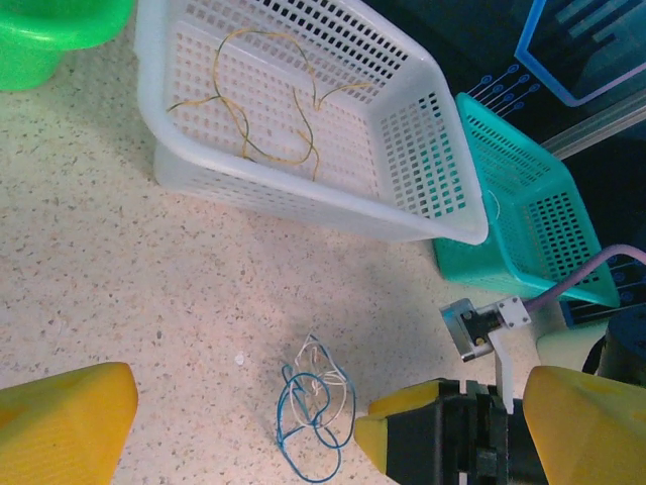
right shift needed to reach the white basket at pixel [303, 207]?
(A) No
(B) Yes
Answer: (A)
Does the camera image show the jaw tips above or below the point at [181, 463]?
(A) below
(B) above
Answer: (B)
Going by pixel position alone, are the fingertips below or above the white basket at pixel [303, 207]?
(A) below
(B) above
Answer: (A)
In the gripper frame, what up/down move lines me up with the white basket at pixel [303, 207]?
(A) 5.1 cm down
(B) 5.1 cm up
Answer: (A)
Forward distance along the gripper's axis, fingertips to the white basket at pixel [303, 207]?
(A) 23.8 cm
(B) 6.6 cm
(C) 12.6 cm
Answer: (A)
